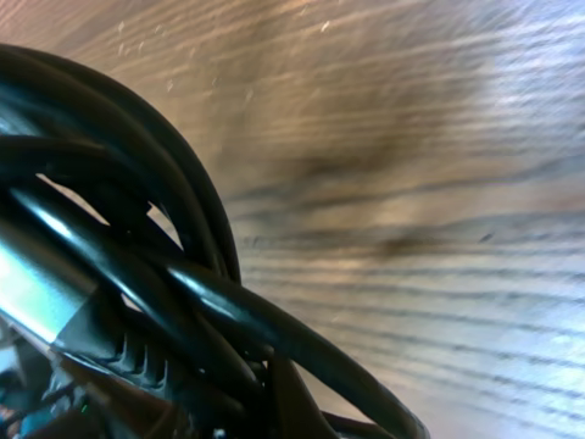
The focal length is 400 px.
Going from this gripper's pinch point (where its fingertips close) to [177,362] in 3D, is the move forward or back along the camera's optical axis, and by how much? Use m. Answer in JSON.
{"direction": "back", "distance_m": 0.018}

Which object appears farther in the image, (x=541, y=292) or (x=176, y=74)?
(x=176, y=74)

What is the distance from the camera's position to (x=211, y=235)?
0.10 meters

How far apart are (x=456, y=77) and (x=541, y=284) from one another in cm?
6.2

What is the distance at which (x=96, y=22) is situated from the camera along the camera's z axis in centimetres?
21.4

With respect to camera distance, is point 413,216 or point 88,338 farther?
point 413,216

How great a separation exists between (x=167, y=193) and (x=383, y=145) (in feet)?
0.25

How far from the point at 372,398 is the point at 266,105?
0.388ft

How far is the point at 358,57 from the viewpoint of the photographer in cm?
12.7

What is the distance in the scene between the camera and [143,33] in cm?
19.1

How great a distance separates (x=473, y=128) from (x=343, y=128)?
4.2 cm

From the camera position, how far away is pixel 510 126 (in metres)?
0.11

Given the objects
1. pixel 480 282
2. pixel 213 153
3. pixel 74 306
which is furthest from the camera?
pixel 213 153

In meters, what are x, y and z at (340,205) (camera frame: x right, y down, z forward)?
(0.017, -0.005, 0.149)

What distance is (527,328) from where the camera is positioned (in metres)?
0.12

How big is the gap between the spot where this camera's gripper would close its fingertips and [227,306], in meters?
0.02

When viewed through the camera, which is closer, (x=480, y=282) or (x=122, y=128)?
(x=122, y=128)

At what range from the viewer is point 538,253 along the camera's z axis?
113mm

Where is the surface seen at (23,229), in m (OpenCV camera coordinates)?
(-0.054, 0.002, 0.074)

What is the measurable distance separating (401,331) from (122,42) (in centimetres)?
19.7

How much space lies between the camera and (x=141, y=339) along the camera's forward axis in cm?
8.0

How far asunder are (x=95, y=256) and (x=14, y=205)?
19 mm

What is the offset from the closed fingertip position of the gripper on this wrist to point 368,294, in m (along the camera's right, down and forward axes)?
(0.037, -0.006, 0.058)

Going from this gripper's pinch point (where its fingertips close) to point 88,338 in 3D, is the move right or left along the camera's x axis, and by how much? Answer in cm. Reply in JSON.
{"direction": "left", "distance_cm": 3.2}

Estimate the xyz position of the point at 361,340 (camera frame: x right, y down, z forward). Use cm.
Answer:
(2.7, 4.9, 16.2)

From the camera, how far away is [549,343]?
11.9cm

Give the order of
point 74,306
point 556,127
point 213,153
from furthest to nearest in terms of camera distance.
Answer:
point 213,153, point 556,127, point 74,306
